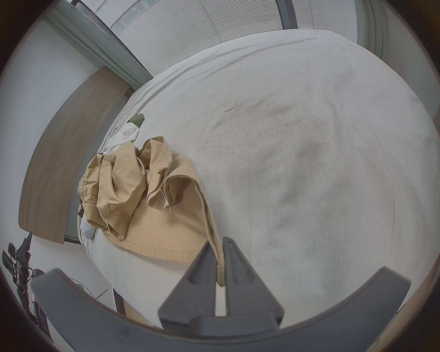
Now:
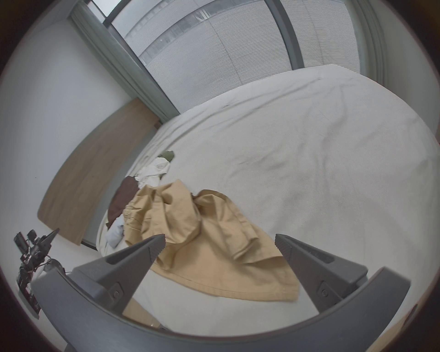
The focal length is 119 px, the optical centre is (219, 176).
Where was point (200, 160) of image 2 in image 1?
[174, 115]
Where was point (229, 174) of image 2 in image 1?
[212, 124]
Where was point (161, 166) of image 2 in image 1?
[128, 133]
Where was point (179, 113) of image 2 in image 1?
[152, 77]
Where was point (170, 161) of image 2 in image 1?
[139, 125]
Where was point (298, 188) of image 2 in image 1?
[314, 137]
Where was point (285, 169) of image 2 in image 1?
[292, 113]
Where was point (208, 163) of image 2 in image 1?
[184, 116]
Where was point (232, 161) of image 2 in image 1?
[215, 109]
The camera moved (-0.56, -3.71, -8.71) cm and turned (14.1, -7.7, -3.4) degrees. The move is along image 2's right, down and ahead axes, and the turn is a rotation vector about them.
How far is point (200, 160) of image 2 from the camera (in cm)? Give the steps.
Match in image 1: (174, 115)
Lens distortion: too large to triangulate
Depth by eye ≈ 43.8 cm
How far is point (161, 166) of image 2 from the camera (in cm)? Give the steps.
Match in image 1: (128, 133)
Lens distortion: too large to triangulate
Depth by eye ≈ 52.0 cm
